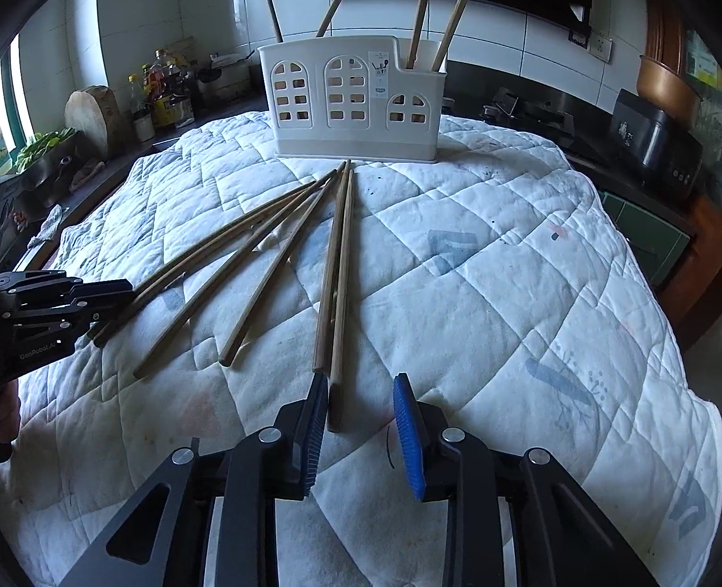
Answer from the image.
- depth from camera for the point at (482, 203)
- around 24.0 cm
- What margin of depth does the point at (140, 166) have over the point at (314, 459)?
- around 28.0 cm
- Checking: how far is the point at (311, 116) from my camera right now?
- around 27.0 cm
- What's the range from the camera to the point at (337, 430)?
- around 11.9 cm
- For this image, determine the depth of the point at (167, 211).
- around 25.2 cm
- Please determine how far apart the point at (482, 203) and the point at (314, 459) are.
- around 24.5 cm
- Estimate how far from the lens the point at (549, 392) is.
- around 12.5 cm
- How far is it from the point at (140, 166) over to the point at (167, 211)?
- around 23.9 cm
